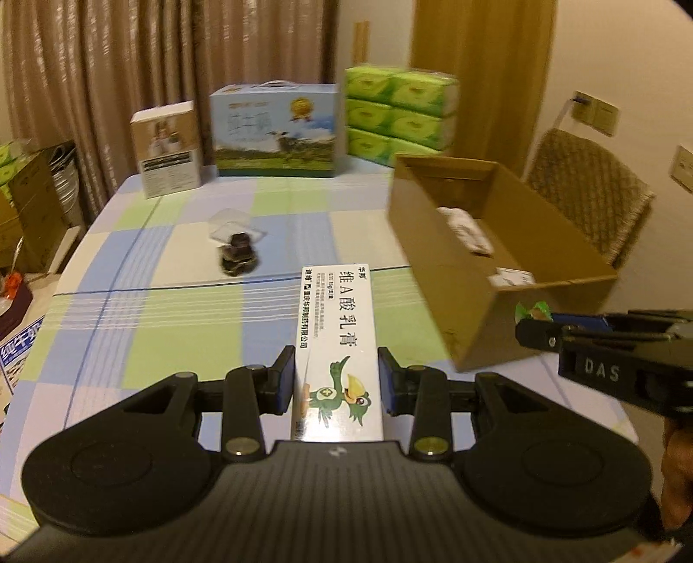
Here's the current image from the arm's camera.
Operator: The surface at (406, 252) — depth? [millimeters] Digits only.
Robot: 493
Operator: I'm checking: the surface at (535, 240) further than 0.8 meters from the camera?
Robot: No
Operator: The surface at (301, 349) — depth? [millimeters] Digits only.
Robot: 144
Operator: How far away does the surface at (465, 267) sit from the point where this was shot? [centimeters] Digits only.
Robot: 30.9
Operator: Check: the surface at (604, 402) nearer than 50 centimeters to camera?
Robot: Yes
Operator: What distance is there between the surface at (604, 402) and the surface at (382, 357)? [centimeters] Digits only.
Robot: 38.9
